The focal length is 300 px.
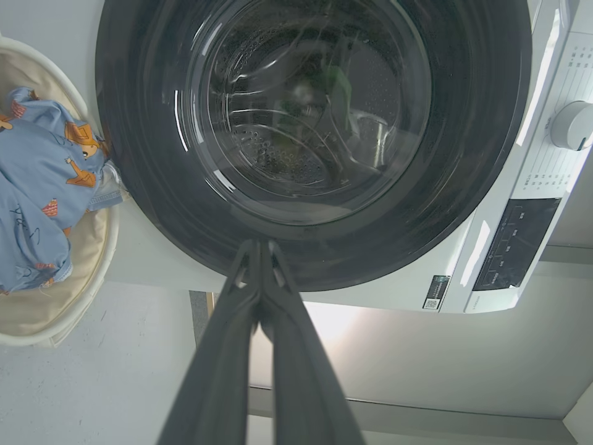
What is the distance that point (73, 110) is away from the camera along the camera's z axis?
0.345m

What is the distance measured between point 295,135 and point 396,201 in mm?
162

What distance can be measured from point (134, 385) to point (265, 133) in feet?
3.032

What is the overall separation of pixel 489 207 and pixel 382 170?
0.153 m

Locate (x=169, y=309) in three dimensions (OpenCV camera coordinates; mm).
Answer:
(-487, 336, 1132)

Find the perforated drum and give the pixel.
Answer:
(275,155)

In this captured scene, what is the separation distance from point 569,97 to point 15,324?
661 millimetres

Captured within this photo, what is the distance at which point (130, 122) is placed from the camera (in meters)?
0.357

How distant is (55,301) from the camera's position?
338 mm

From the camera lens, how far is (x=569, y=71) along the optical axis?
33.9 cm

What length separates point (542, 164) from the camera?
0.398m

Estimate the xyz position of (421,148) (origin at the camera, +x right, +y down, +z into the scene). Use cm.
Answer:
(15.7, -9.4, 39.4)

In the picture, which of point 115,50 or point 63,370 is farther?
point 63,370

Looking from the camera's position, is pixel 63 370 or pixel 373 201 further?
pixel 63 370

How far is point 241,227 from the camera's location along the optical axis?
435mm

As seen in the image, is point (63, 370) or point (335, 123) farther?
point (63, 370)

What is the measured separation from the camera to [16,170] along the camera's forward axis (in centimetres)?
26.4

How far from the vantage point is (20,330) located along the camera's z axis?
0.925ft
